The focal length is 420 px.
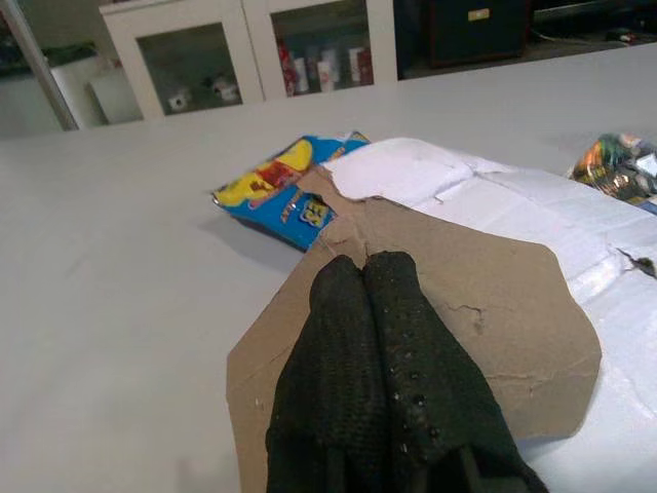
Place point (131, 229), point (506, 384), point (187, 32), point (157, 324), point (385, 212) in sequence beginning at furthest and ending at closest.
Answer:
1. point (187, 32)
2. point (131, 229)
3. point (157, 324)
4. point (385, 212)
5. point (506, 384)

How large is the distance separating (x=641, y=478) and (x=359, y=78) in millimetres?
1114

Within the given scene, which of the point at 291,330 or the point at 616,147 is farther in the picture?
the point at 616,147

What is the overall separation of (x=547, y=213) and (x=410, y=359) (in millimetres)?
190

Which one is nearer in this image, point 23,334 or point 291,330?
point 291,330

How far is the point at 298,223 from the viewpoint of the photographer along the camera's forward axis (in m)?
0.259

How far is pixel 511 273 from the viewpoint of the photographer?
0.123m

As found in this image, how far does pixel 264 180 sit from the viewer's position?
315 millimetres

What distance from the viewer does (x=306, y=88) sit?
1.127 metres

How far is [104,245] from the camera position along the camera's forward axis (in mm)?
332

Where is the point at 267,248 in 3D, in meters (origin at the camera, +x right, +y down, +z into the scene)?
(-0.044, -0.001, 0.291)

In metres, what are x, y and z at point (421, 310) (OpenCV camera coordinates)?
(0.016, 0.011, 0.073)

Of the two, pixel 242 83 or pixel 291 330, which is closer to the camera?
pixel 291 330

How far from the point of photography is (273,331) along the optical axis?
0.123 m

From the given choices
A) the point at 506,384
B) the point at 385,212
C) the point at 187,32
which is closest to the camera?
the point at 506,384

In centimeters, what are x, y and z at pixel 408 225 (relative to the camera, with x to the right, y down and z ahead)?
(2.3, -0.7, 12.3)

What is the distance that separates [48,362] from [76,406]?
0.150 feet

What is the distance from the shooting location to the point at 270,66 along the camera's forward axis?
1.053 m

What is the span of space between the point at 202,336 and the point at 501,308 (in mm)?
165

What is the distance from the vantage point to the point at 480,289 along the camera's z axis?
11.6 centimetres

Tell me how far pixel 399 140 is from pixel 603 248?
142mm

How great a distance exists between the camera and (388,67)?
40.85 inches

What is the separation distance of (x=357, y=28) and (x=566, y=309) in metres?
1.068
